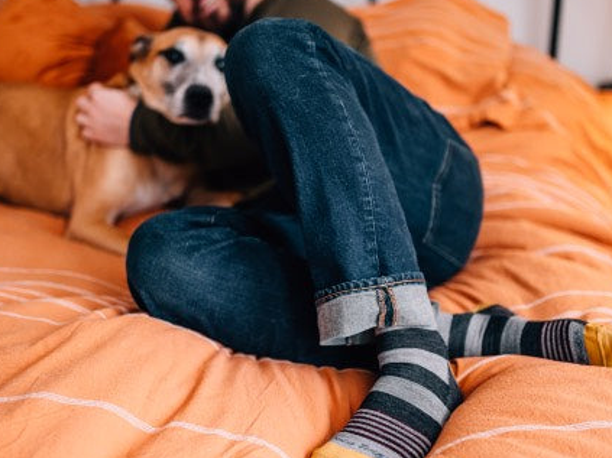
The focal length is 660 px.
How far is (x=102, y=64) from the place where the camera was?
188 cm

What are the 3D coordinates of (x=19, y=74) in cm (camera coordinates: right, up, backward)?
(-85, 46, -192)

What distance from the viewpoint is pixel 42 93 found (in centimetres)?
175

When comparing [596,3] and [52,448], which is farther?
[596,3]

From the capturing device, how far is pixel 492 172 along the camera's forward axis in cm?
143

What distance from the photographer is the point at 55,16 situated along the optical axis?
6.42 feet

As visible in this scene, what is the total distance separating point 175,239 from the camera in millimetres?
922

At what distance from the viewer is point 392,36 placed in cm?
185

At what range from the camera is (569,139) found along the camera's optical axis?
5.34ft

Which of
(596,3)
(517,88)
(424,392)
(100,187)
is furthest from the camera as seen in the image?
(596,3)

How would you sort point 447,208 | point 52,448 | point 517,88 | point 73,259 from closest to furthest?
point 52,448
point 447,208
point 73,259
point 517,88

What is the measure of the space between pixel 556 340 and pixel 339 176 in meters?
0.35

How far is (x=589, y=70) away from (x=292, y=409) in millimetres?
1986

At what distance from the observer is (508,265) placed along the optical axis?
112 centimetres

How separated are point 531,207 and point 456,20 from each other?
0.85 metres

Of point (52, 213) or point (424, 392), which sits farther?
point (52, 213)

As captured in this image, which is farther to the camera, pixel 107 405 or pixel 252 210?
pixel 252 210

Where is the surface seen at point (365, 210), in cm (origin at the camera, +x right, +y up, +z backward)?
(7, 2, -80)

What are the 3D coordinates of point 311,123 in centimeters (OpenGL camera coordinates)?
(1, 13, -83)

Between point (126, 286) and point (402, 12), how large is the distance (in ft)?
4.04

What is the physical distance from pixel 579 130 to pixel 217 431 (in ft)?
4.48

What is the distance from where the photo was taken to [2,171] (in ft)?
5.69

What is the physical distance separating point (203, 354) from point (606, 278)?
675 millimetres
